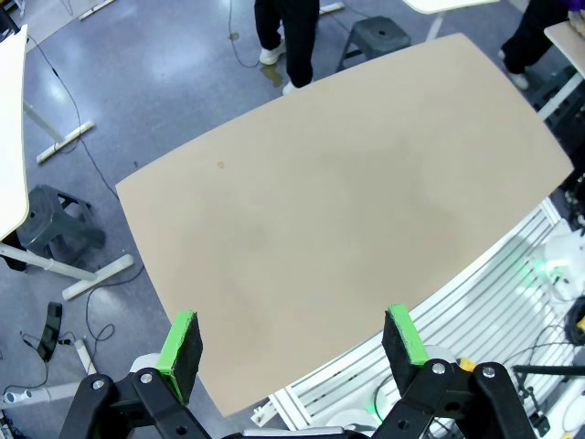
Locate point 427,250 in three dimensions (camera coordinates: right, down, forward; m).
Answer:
(0.300, 0.055, 0.693)

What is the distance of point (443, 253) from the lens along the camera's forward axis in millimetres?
690

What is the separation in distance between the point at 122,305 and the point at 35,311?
2.115ft

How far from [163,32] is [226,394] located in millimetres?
2483

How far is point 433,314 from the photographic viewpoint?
782 mm

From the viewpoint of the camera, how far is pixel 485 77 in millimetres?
854

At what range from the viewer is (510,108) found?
82.0 centimetres

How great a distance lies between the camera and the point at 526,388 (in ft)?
2.22

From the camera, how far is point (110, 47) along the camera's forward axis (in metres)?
2.06

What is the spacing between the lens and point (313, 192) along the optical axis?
2.409ft

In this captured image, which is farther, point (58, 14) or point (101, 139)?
point (58, 14)

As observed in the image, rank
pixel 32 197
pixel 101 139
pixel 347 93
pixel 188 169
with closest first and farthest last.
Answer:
pixel 188 169
pixel 347 93
pixel 32 197
pixel 101 139

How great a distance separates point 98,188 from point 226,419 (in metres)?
1.43

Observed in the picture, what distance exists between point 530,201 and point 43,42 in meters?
3.71

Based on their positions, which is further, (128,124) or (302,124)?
(128,124)

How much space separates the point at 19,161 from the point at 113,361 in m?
1.10

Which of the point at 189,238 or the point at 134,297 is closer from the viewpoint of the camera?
the point at 189,238

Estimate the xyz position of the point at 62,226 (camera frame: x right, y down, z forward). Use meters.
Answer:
(-1.068, 0.004, 1.291)

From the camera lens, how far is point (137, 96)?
189.3cm

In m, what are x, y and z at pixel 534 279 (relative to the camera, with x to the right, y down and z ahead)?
(0.729, 0.162, 0.802)

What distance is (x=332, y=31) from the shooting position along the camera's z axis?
2.04m

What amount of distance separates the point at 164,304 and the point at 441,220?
64.4 centimetres

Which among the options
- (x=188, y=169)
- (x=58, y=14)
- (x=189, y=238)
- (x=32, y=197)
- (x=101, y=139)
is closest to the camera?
(x=189, y=238)
